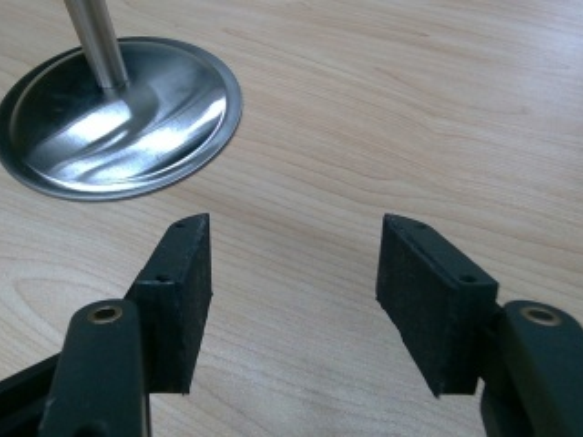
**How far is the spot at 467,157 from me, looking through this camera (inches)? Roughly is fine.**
9 in.

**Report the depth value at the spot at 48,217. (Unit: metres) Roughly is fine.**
0.19 m.

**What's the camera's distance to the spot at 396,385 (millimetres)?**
158 mm.

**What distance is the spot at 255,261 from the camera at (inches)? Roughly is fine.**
7 in.

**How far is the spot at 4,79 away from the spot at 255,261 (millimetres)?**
216 mm.

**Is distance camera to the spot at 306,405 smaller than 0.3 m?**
Yes.

